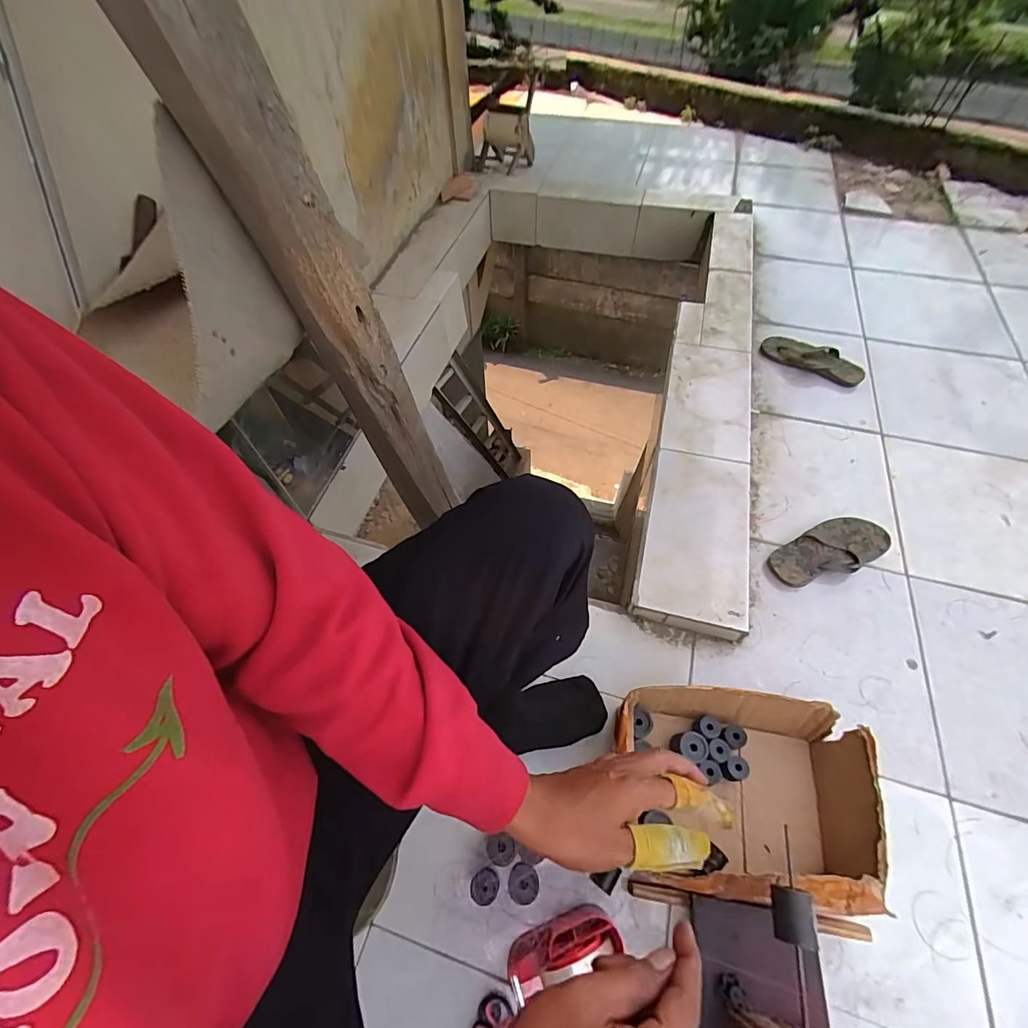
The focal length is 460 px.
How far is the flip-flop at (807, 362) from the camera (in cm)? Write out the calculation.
Edge pixels: (763, 340), (865, 377)
True span ≈ 29.9 cm
Span in pixels = √((865 - 763)² + (377 - 340)²) = 109 px
Depth = focal length × true span / span in pixels = 460 × 29.9 / 109 = 126.2 cm
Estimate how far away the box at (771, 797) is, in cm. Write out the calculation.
Edge pixels: (614, 750), (876, 750)
True span ≈ 38.6 cm
Span in pixels = 876 - 614 = 262 px
Depth = focal length × true span / span in pixels = 460 × 38.6 / 262 = 67.8 cm
